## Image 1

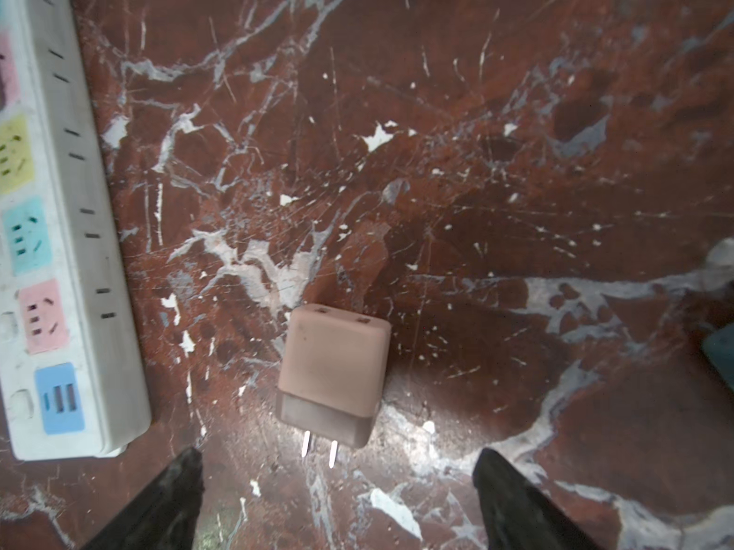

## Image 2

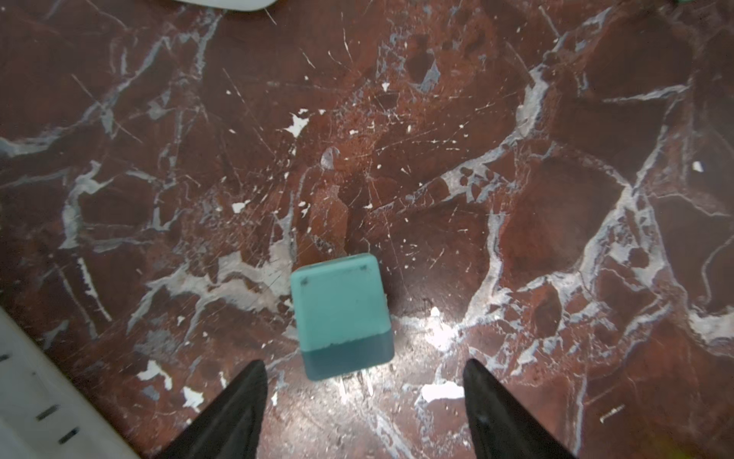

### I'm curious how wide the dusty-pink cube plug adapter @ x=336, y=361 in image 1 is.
~4.1 centimeters

